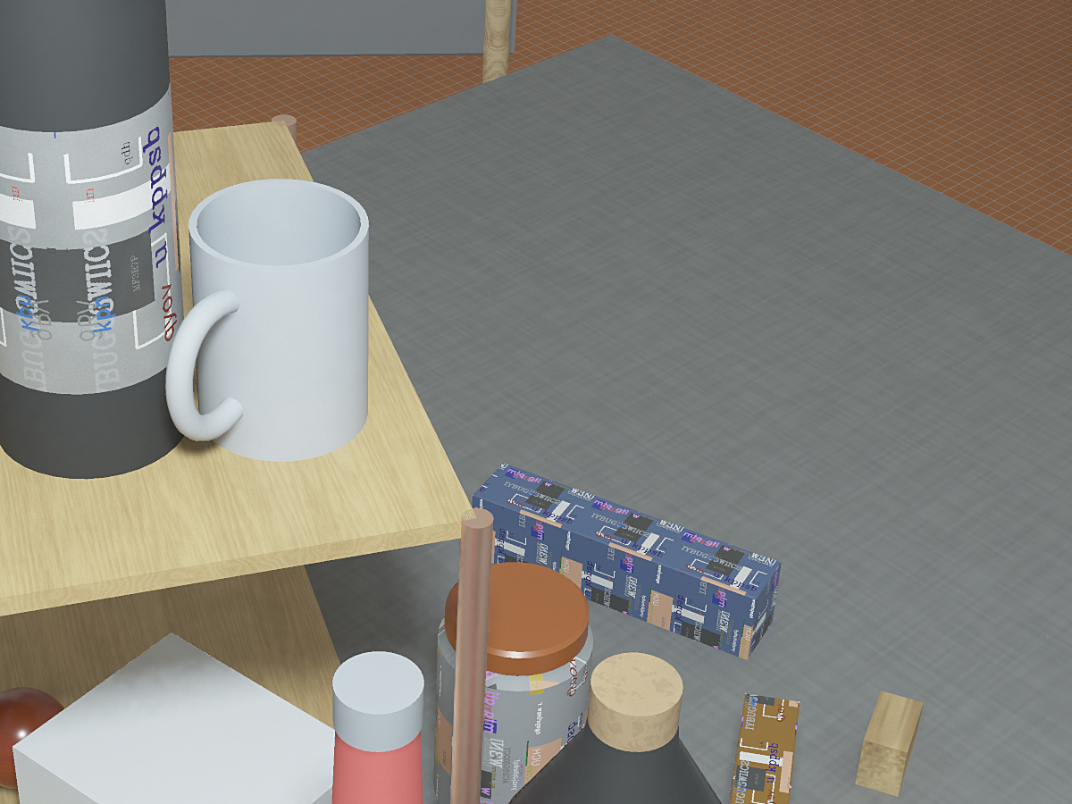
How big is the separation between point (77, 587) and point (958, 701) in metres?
0.556

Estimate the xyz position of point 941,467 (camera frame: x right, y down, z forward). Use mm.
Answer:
(254, 41, 1302)

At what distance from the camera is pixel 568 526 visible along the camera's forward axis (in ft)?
3.813

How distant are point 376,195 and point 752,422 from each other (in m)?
0.374

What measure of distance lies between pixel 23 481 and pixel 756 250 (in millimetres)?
808

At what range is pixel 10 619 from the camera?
1.131 metres

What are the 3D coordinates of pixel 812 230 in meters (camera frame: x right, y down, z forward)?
(0.205, -0.127, 1.535)

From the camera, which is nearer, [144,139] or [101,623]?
[144,139]

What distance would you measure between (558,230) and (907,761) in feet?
1.882

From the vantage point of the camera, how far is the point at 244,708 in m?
1.000

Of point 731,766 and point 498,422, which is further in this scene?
point 498,422

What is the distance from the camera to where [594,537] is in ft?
3.792

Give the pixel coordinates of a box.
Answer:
(633, 560)

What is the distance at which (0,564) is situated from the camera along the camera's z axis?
0.755 m

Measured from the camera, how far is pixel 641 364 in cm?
138.0

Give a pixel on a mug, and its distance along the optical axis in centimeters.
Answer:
(274,322), 77.6 centimeters

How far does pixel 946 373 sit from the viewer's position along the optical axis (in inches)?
54.67

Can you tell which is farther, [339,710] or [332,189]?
[332,189]

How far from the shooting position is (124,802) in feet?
3.106
